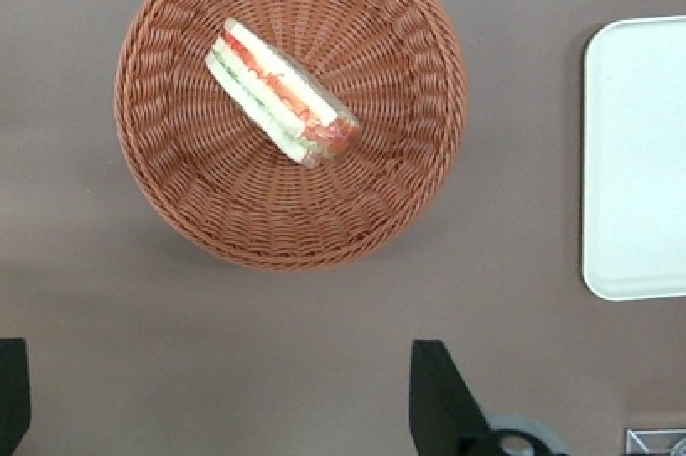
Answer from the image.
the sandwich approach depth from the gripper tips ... 33.8 cm
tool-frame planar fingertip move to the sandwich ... right by 2.0 cm, up by 3.2 cm
